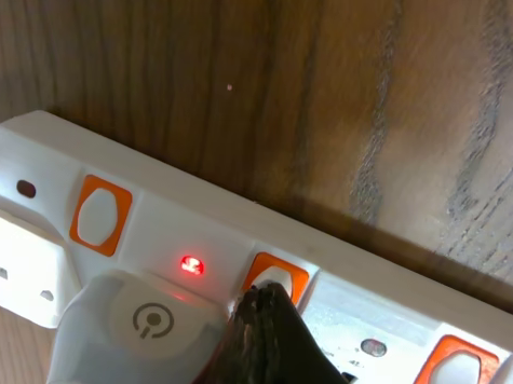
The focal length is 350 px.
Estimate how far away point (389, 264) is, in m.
0.11
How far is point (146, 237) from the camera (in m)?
0.10
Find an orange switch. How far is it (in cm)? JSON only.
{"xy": [104, 205], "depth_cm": 10.3}
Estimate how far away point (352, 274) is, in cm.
9.8
